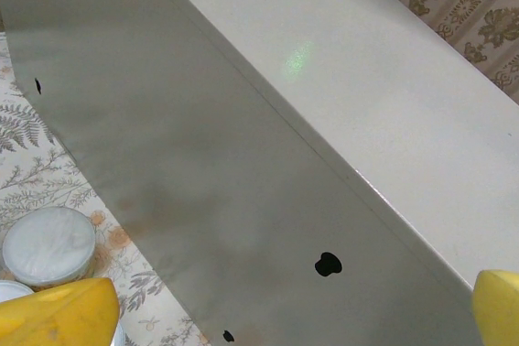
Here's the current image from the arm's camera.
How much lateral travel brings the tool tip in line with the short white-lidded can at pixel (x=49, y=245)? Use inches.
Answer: 9.0 in to the left
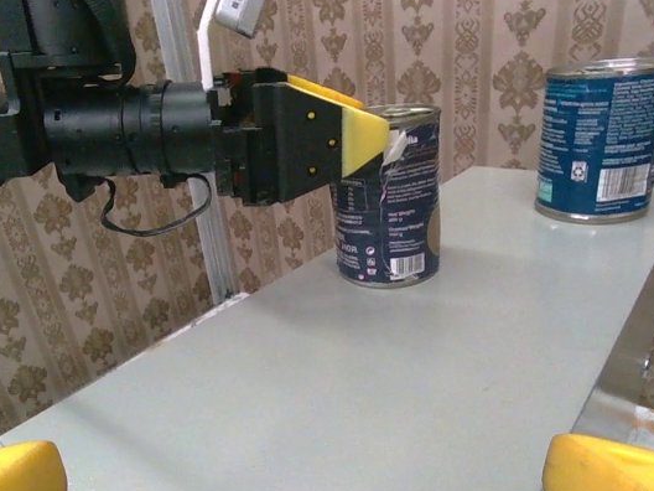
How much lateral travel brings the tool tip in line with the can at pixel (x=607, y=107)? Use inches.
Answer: 8.7 in to the right
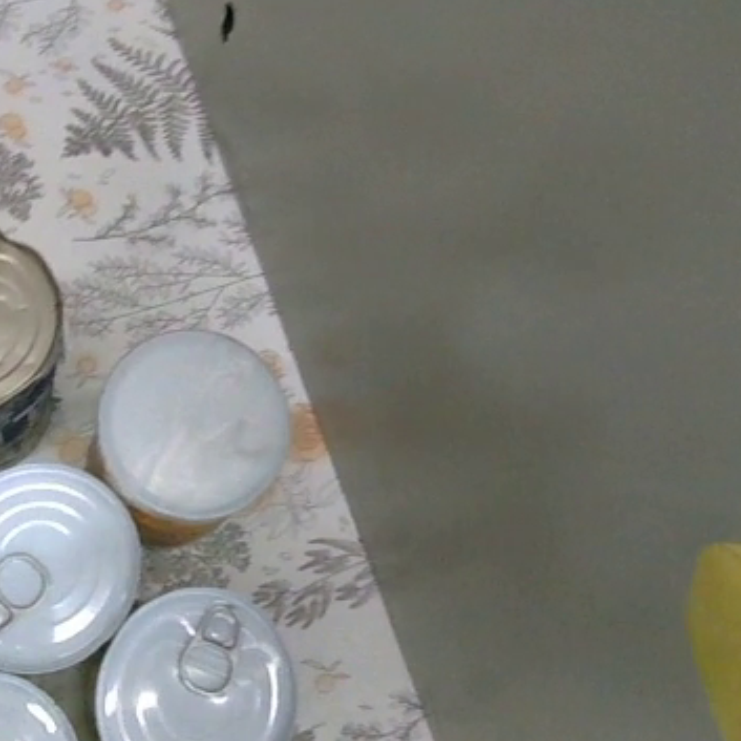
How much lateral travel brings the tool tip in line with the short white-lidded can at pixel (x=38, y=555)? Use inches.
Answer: 3.4 in to the left
